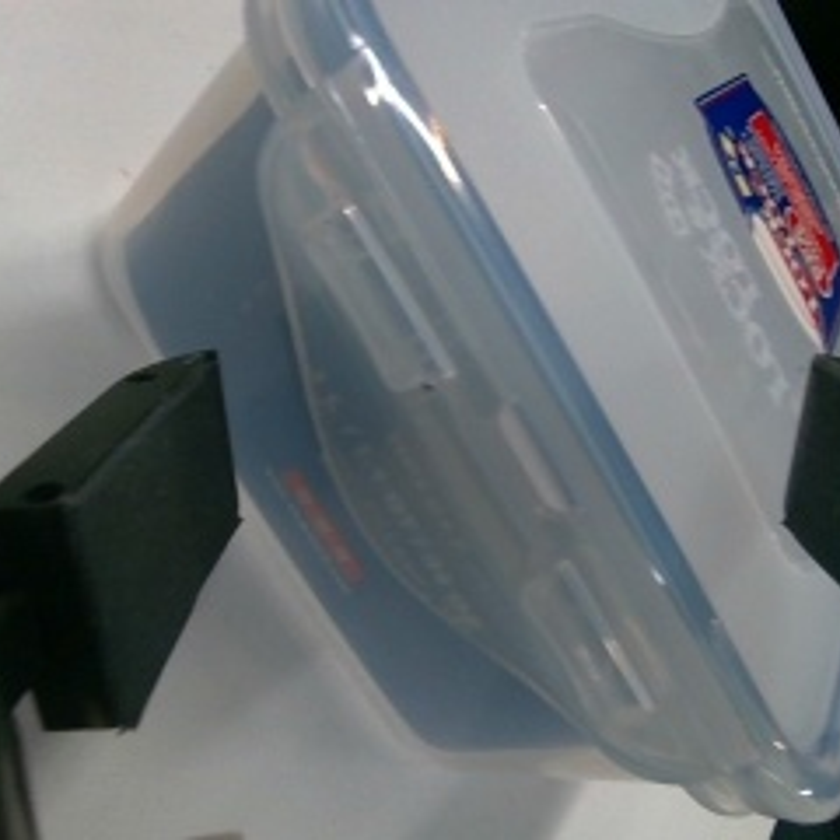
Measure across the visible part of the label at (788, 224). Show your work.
Physical size ~ 5.1 cm
Edge pixels: (724, 84), (836, 329)
Size in pixels = sqrt((836 - 724)**2 + (329 - 84)**2) = 269 px
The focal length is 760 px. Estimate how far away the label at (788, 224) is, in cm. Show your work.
Distance = focal length * physical size / size in pixels = 760 * 5.1 / 269 = 14.4 cm
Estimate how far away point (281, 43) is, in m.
0.073
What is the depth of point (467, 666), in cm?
11.6
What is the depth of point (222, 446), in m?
0.095
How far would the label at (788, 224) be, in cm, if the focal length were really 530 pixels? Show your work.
Distance = focal length * physical size / size in pixels = 530 * 5.1 / 269 = 10.0 cm
